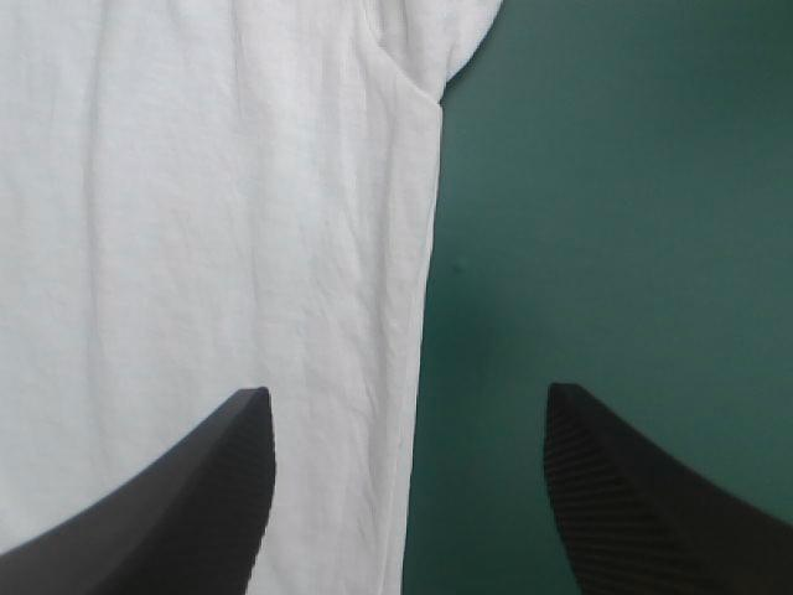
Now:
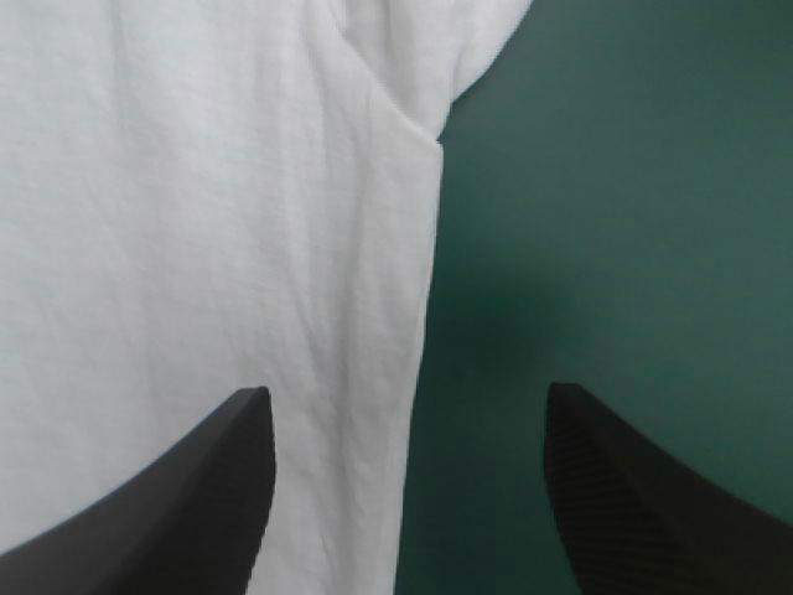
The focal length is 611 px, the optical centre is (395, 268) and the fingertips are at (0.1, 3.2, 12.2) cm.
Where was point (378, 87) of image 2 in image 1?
[401, 75]
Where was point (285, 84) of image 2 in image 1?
[342, 78]
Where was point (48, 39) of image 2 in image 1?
[193, 54]
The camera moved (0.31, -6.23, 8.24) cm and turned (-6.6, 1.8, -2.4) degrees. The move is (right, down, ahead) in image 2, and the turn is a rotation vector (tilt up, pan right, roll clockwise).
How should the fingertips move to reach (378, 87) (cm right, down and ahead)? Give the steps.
Same point in image 1: (401, 75)
Lens distortion: small
Corrected for the turn = (401, 75) rotated by (6.6, -1.8, 2.4) degrees = (392, -6)
Shift in y = -6 - 87 = -93 px
Pixels from centre = -6 - 268 = -274 px
Depth = (focal length * move down - pixels from centre * move ahead) / shift = (611 * (-6.23) - (-274) * 8.24) / (-93) = (-3806.53 - (-2257.76)) / (-93) = -1548.77 / (-93) = 16.7 cm
Right of the camera = (x - centre x) * depth / focal length = (378 - 395) * 16.7 / 611 = -0.5 cm
Down from the camera = (y - centre y) * depth / focal length = (87 - 268) * 16.7 / 611 = -4.9 cm
Offset = (right, down, depth) - fingertips = (-0.5, -4.9, 16.7) - (0.1, 3.2, 12.2) = (-0.6, -8.1, 4.5) cm
Is that point where the fingertips would close? no
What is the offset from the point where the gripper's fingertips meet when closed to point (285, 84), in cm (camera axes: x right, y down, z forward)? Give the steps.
Same point in image 1: (342, 78)
Lens distortion: small
Corrected for the turn = (342, 78) rotated by (6.6, -1.8, 2.4) degrees = (330, -6)
Shift in y = -6 - 84 = -90 px
Pixels from centre = -6 - 268 = -274 px
Depth = (focal length * move down - pixels from centre * move ahead) / shift = (611 * (-6.23) - (-274) * 8.24) / (-90) = (-3806.53 - (-2257.76)) / (-90) = -1548.77 / (-90) = 17.2 cm
Right of the camera = (x - centre x) * depth / focal length = (285 - 395) * 17.2 / 611 = -3.1 cm
Down from the camera = (y - centre y) * depth / focal length = (84 - 268) * 17.2 / 611 = -5.2 cm
Offset = (right, down, depth) - fingertips = (-3.1, -5.2, 17.2) - (0.1, 3.2, 12.2) = (-3.2, -8.4, 5.0) cm
Is that point where the fingertips would close? no
